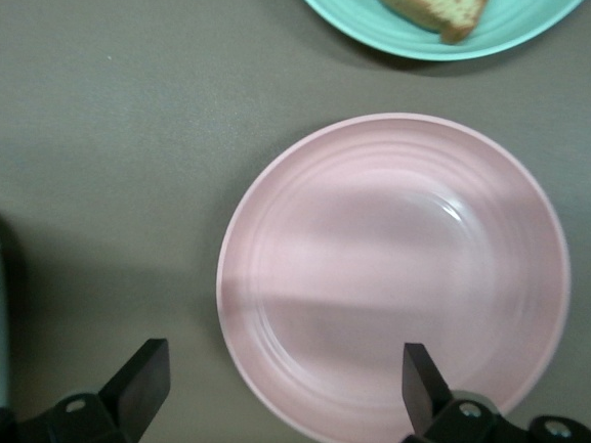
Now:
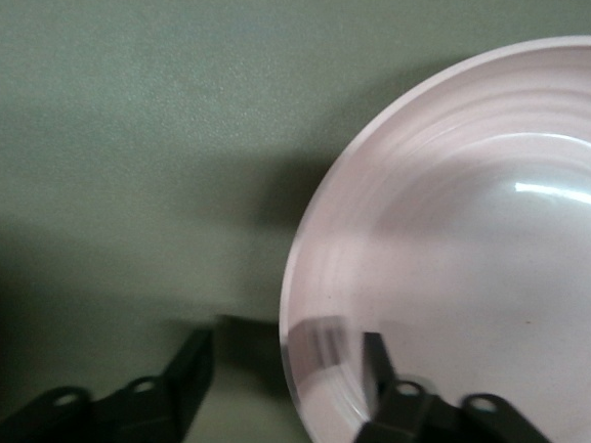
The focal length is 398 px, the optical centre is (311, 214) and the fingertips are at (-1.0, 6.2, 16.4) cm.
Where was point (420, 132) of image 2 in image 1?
[309, 168]
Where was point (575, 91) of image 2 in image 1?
[409, 143]
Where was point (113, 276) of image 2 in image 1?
[112, 262]
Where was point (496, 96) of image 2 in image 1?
[358, 146]
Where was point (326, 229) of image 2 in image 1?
[247, 231]
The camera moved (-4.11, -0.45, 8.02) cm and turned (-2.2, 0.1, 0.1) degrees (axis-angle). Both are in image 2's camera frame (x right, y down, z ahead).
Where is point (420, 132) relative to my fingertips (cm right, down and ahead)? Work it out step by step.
Same point in image 1: (309, 168)
Lens distortion: small
With the camera's turn undone = (309, 168) rotated by (2.2, -0.1, -0.1) degrees = (308, 152)
Shift in x = 308 - 420 = -112 px
Pixels from centre = 308 - 311 = -3 px
Depth = (focal length · move right - pixels from centre · move ahead) / shift = (398 · (-4.11) - (-3) · 8.02) / (-112) = (-1635.78 - (-24.06)) / (-112) = -1611.72 / (-112) = 14.4 cm
Right of the camera = (x - centre x) · depth / focal length = (420 - 311) · 14.4 / 398 = 3.9 cm
Down from the camera = (y - centre y) · depth / focal length = (132 - 214) · 14.4 / 398 = -3.0 cm
From the fingertips = (right, down, depth) - fingertips = (3.9, -3.0, 14.4) - (-1.0, 6.2, 16.4) = (4.9, -9.2, -2.0) cm
Between the fingers? no
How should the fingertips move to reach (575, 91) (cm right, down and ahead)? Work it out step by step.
Same point in image 1: (409, 143)
Lens distortion: small
With the camera's turn undone = (409, 143) rotated by (2.2, -0.1, -0.1) degrees = (409, 127)
Shift in x = 409 - 575 = -166 px
Pixels from centre = 409 - 311 = 98 px
Depth = (focal length · move right - pixels from centre · move ahead) / shift = (398 · (-4.11) - 98 · 8.02) / (-166) = (-1635.78 - 785.96) / (-166) = -2421.74 / (-166) = 14.6 cm
Right of the camera = (x - centre x) · depth / focal length = (575 - 311) · 14.6 / 398 = 9.7 cm
Down from the camera = (y - centre y) · depth / focal length = (91 - 214) · 14.6 / 398 = -4.5 cm
From the fingertips = (right, down, depth) - fingertips = (9.7, -4.5, 14.6) - (-1.0, 6.2, 16.4) = (10.7, -10.7, -1.8) cm
Between the fingers? no
